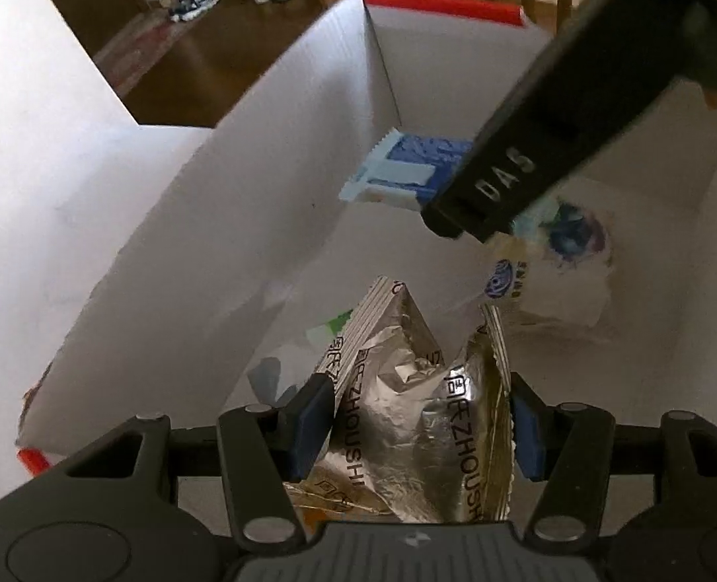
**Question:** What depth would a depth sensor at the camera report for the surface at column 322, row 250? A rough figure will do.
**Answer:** 0.27 m.

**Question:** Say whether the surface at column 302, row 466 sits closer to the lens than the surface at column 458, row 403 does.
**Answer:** Yes.

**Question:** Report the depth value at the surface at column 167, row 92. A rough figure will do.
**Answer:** 1.83 m.

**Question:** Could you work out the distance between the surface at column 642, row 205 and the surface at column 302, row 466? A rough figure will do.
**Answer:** 0.22 m.

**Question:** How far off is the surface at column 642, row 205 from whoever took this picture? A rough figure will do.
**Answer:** 0.23 m.

